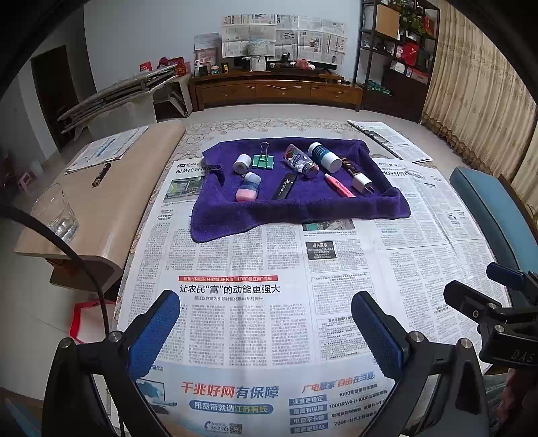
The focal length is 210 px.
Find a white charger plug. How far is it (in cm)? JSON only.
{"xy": [361, 182], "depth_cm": 34.3}
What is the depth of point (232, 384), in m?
0.18
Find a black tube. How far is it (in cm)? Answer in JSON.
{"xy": [285, 191], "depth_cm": 34.4}
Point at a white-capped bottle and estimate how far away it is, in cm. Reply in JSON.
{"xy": [324, 157], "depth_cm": 37.9}
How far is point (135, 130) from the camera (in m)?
0.49
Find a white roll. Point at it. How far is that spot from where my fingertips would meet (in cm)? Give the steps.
Where the fingertips would meet: at (265, 287), depth ≈ 13.1 cm
White roll: at (241, 164), depth ≈ 37.5 cm
Forward = object depth - fingertip depth = 37.5 - 13.1 = 24.4 cm
Right of the fingertips ≈ -4.5 cm
Down from the fingertips ≈ -16.7 cm
Total distance = √(forward² + right² + down²) = √(24.4² + (-4.5)² + (-16.7)²) = 29.9 cm
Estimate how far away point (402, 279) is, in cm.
25.4
